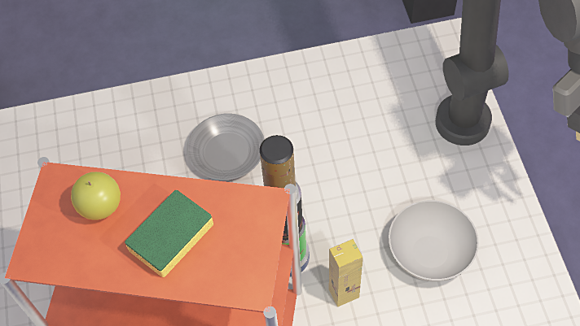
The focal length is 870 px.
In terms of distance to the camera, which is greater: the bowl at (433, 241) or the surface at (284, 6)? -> the surface at (284, 6)
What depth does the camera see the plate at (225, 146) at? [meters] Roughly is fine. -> 1.8 m
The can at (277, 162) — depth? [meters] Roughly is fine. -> 1.3 m
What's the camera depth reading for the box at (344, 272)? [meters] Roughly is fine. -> 1.5 m
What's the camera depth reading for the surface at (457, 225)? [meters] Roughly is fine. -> 1.7 m
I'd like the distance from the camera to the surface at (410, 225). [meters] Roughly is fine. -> 1.7 m
